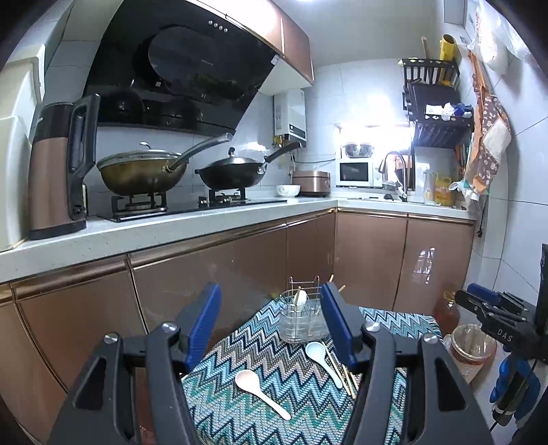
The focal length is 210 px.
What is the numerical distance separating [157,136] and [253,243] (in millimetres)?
736

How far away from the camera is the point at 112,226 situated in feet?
1.04

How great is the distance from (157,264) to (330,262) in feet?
3.54

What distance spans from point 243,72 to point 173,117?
0.41m

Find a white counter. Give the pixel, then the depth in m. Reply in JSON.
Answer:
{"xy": [171, 233], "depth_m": 0.391}

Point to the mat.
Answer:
(240, 411)

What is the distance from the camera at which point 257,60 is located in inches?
31.63

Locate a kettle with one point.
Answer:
[58,175]

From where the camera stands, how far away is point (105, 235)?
276 millimetres

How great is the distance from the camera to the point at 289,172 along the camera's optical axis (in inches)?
71.90

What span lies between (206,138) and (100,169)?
718 millimetres

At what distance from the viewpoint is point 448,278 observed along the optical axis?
2.919 ft

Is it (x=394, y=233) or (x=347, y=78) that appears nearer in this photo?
(x=394, y=233)

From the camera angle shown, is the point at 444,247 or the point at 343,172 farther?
the point at 343,172

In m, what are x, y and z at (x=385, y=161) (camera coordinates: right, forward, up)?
(0.795, 1.257, 0.483)

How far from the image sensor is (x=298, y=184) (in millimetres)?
1667

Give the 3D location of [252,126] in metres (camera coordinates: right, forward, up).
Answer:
(-0.136, 1.395, 0.754)

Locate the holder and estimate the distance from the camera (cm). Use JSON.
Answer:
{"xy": [301, 322], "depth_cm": 48.7}

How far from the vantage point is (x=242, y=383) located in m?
0.35

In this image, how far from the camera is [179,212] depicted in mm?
515

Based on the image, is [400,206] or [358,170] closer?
[400,206]
